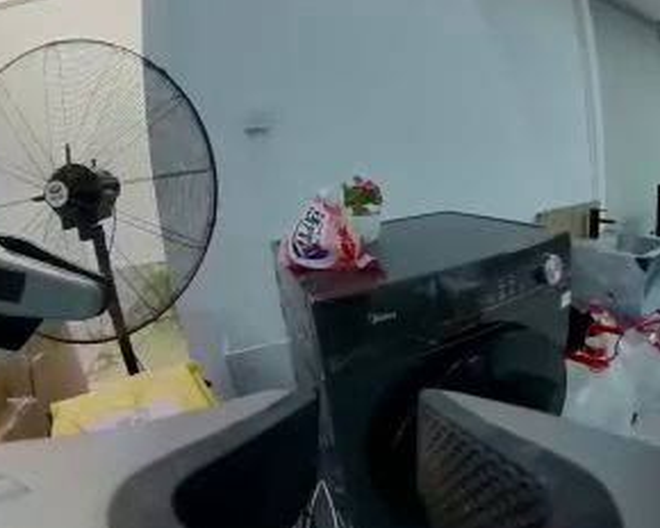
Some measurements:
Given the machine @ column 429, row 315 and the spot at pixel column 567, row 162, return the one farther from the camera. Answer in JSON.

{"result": "spot at pixel column 567, row 162"}

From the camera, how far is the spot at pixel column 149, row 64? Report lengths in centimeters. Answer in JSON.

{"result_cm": 72.9}

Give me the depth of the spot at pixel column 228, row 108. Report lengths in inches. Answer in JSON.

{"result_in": 42.5}

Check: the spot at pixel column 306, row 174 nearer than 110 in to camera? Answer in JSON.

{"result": true}

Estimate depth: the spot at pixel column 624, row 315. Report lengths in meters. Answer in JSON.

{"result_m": 1.282}

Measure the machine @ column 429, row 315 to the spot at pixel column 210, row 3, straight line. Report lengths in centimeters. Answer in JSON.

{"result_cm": 121.1}

